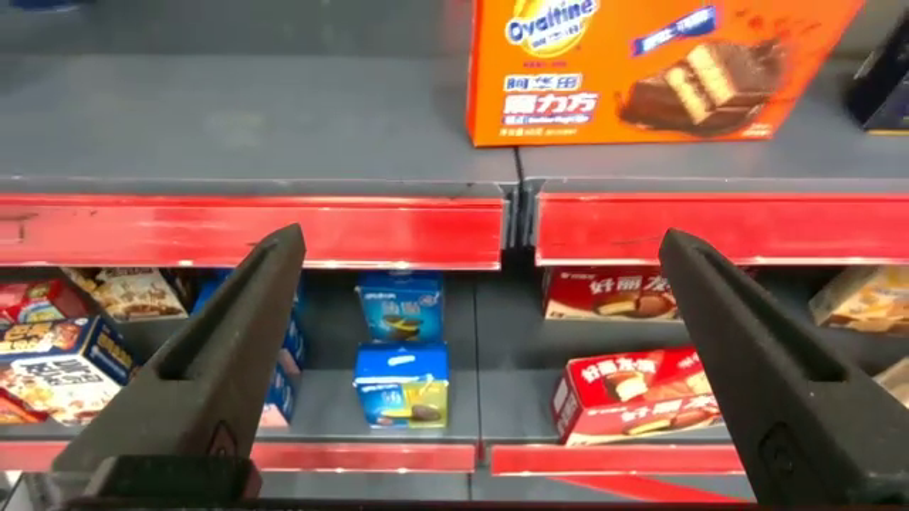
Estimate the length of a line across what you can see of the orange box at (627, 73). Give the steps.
Real span ≈ 17.6 cm
Opposite edges: (470, 73), (814, 73)
Span in the image = 814 − 470 = 344 px
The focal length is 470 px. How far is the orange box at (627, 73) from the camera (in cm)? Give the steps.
Distance = focal length × real span / span in the image = 470 × 17.6 / 344 = 24.0 cm
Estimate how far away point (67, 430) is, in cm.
54.4
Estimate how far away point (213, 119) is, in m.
0.284
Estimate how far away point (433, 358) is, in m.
0.481
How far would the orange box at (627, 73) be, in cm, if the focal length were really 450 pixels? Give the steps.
Distance = focal length × real span / span in the image = 450 × 17.6 / 344 = 23.0 cm
